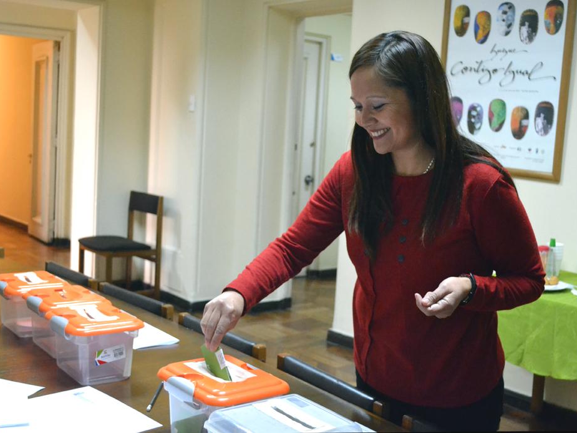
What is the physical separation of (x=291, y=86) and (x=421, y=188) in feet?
12.8

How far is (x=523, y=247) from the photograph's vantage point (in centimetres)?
149

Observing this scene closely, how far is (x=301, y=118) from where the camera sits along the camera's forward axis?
6703 mm

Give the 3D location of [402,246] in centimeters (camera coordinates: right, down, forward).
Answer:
(26, 7, 155)

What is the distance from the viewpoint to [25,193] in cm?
871

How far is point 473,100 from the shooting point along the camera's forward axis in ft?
12.6

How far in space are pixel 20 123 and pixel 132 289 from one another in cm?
407

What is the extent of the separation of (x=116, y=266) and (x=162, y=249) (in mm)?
478

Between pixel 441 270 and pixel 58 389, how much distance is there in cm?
93

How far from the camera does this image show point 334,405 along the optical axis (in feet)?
5.02

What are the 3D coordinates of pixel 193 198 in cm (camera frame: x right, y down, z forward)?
(-74, -14, 530)

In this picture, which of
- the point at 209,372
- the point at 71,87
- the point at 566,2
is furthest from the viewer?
the point at 71,87

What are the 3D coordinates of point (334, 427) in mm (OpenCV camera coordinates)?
(81, 377, 1227)

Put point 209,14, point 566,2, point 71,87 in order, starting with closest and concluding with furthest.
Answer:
1. point 566,2
2. point 209,14
3. point 71,87

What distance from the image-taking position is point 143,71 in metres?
5.75

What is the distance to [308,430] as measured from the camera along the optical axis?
47.8 inches

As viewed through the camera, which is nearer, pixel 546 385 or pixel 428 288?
pixel 428 288

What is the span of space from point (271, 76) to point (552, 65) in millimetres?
2320

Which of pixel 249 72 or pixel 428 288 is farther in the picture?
pixel 249 72

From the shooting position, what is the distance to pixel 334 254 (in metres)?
7.14

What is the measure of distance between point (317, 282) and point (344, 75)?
210cm

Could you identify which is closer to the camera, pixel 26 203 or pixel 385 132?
pixel 385 132

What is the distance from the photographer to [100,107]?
558cm
